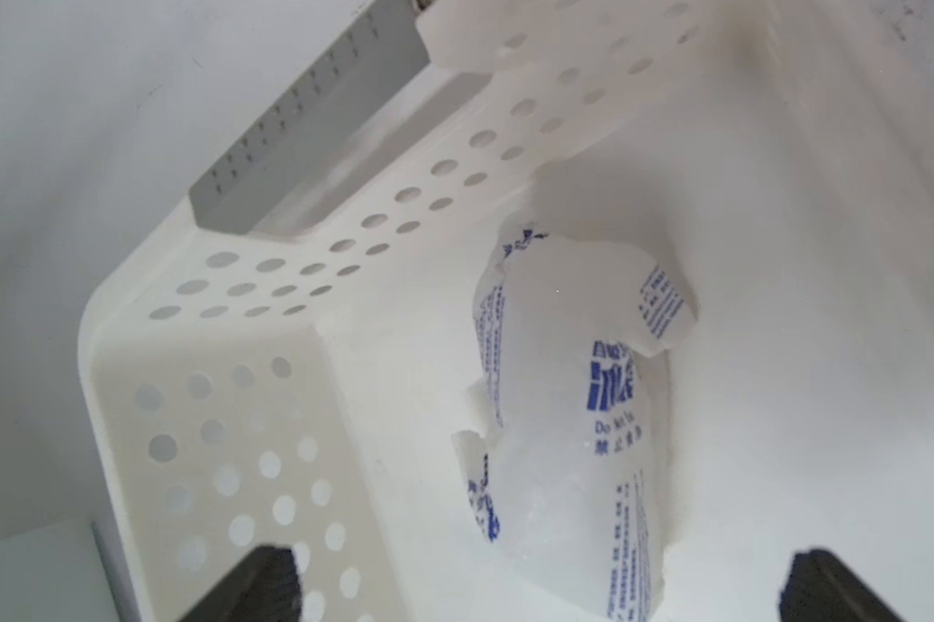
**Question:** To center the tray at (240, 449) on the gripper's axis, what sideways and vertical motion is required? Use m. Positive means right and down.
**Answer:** -0.095, 0.058

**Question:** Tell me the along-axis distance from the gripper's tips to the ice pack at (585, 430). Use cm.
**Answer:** 5.5

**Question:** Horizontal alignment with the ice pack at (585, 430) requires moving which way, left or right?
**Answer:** right

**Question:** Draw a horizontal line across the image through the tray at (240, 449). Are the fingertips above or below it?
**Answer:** below

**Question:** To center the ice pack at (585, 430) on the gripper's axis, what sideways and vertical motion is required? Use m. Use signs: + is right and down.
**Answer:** 0.014, 0.022

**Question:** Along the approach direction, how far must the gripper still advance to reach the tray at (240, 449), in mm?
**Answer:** 84

